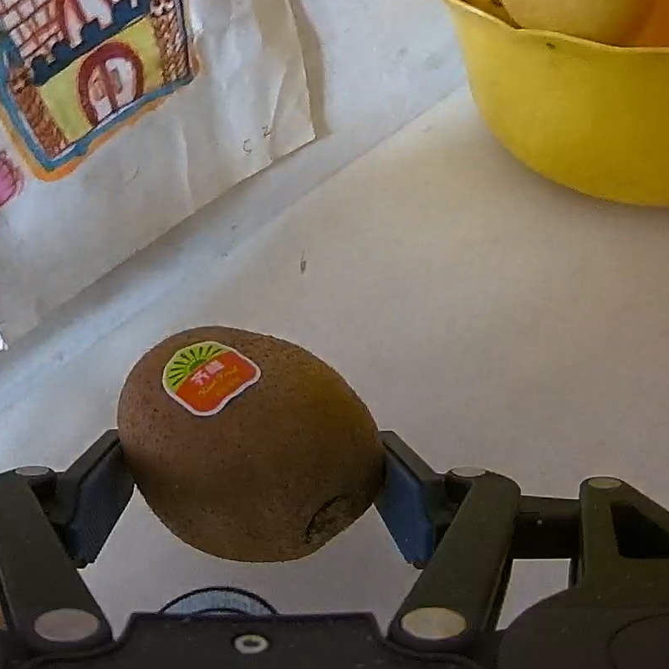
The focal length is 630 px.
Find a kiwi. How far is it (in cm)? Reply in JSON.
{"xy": [265, 456], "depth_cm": 10.8}
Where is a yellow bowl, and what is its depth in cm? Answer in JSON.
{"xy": [618, 124], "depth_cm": 20.4}
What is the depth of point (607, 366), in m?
0.199
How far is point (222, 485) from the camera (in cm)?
10.8
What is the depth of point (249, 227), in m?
0.293
